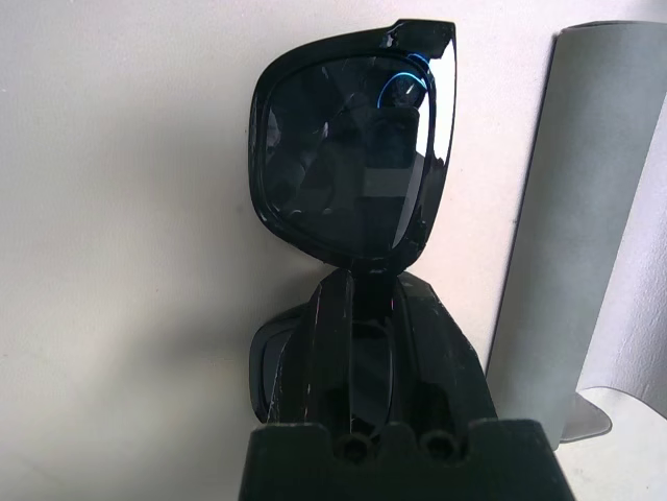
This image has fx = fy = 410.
Is the gap between the camera and the point at (x=288, y=310) smaller than 9 cm?
no
Is the gap between the camera and the point at (x=423, y=338) smaller than 4 cm?
no
Is the gap between the camera and the point at (x=366, y=268) smaller than 8 cm?
no
Is the gap between the camera and the point at (x=49, y=195) smaller than 6.8 cm?
no
Is the gap between the camera and the point at (x=512, y=484) smaller than 10 cm?
yes
Is the gap between the camera and the point at (x=439, y=409) smaller than 3.4 cm?
no
